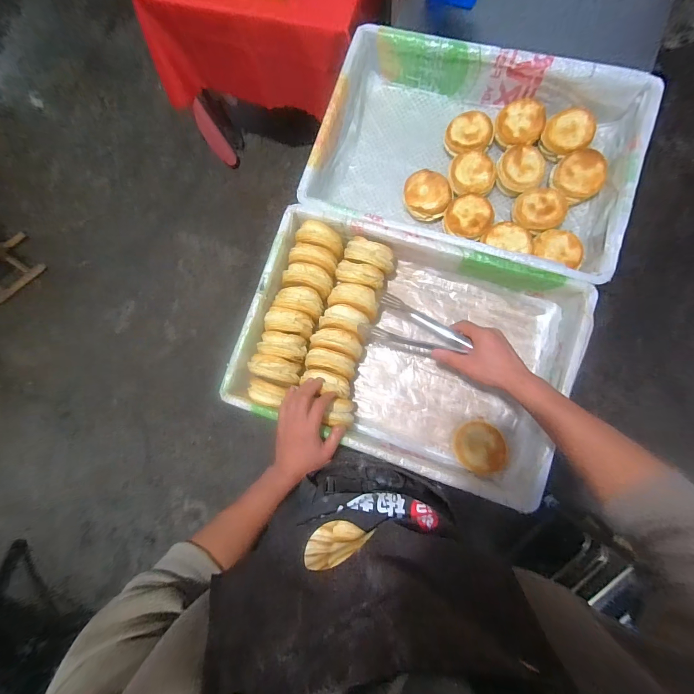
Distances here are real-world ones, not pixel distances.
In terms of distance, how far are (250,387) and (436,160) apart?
0.642 metres

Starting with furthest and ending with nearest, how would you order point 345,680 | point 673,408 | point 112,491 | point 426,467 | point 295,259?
1. point 112,491
2. point 673,408
3. point 295,259
4. point 426,467
5. point 345,680

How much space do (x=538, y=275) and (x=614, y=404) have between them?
1.268 metres

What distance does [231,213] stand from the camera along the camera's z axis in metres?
1.737

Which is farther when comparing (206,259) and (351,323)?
(206,259)

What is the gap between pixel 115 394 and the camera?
1726 millimetres

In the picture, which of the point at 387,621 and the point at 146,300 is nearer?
the point at 387,621

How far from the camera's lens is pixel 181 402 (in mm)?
1672

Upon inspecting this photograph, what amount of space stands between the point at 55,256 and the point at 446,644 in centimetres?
229.4

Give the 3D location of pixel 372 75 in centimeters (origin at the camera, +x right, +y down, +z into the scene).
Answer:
(6.1, -64.5, 81.7)

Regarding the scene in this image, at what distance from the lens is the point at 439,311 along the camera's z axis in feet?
2.415

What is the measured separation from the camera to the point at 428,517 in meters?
0.400

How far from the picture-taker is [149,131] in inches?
71.12

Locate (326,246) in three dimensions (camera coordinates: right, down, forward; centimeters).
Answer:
(-4.1, -20.3, 69.6)

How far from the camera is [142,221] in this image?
1.747 meters

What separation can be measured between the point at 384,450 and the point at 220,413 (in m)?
1.226

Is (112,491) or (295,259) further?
(112,491)

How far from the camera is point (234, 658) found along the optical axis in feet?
0.788

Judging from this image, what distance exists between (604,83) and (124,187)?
203.2 cm

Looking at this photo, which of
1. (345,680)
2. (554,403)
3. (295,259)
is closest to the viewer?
(345,680)

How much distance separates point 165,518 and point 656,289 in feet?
8.696

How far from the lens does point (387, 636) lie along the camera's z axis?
22.4 centimetres

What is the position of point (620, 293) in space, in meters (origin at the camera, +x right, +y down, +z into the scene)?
(1.492, -0.291, 1.875)
